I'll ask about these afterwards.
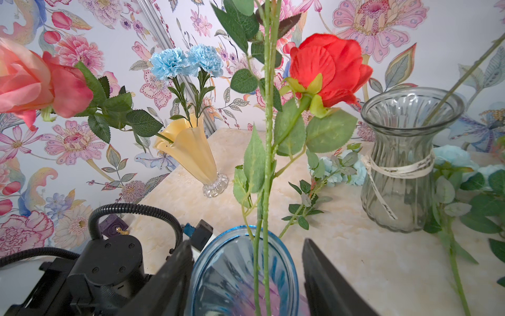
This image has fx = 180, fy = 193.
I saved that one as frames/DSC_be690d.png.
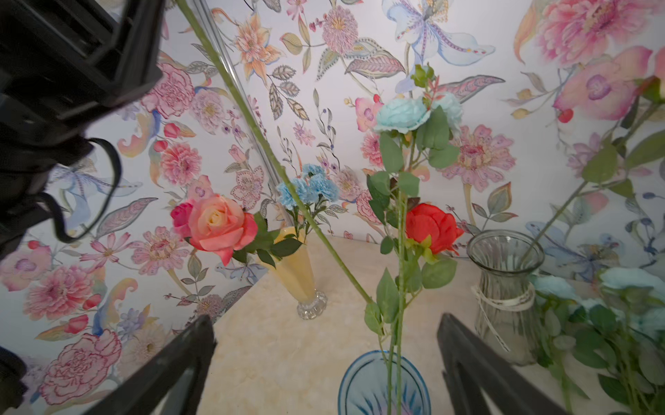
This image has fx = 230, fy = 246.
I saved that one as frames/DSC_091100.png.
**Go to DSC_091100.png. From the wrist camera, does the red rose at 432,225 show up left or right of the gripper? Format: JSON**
{"result": "right"}

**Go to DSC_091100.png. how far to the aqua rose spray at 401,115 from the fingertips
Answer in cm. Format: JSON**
{"result_cm": 23.6}

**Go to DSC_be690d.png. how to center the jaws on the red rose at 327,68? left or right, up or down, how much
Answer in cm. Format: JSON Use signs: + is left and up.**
{"left_cm": -7.2, "up_cm": 7.9}

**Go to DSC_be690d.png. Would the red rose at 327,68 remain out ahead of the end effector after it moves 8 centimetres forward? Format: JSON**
{"result": true}

